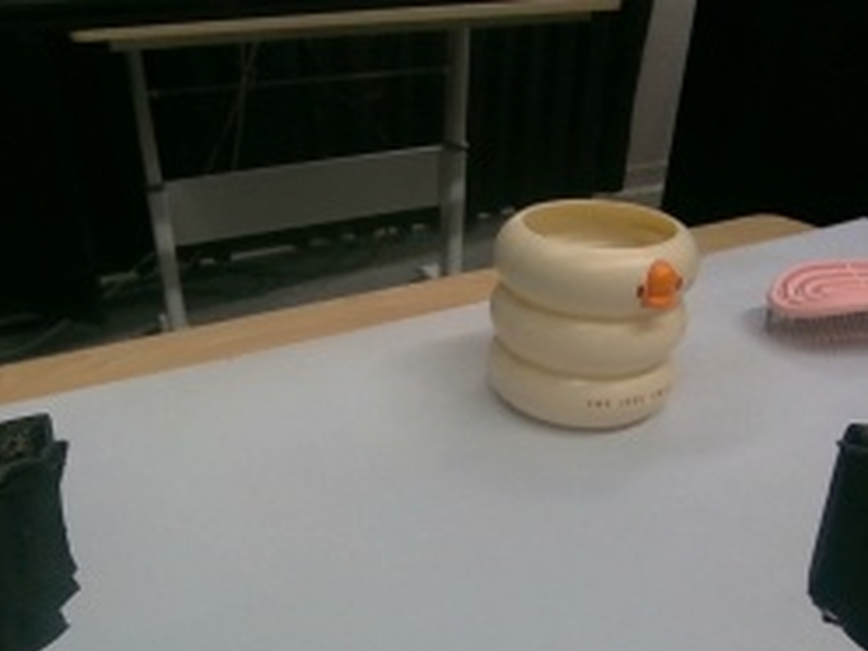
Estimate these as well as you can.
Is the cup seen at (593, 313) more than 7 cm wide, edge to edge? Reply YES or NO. YES
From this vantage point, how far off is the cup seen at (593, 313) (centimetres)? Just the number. 36.5
